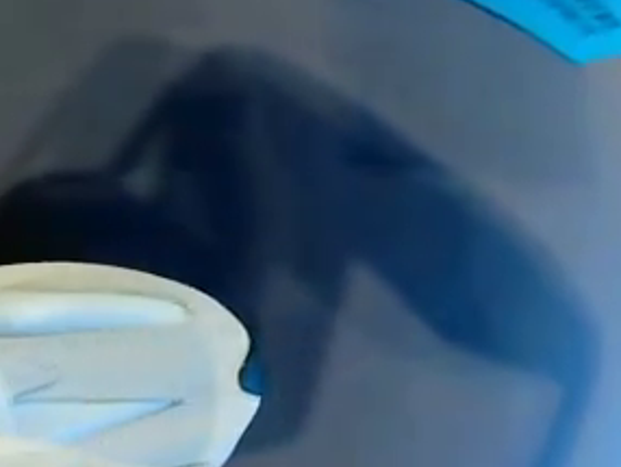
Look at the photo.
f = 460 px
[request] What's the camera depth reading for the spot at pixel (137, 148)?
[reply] 17.6 cm.
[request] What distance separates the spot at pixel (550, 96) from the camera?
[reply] 38.6 cm.
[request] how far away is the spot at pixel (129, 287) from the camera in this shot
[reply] 12.7 cm.
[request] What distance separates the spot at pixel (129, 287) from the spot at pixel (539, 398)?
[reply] 36.1 cm.
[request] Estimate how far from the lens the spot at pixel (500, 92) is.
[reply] 33.0 cm.
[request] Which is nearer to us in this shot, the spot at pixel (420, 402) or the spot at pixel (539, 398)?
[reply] The spot at pixel (420, 402).
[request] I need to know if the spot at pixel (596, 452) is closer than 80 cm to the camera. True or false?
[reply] True.
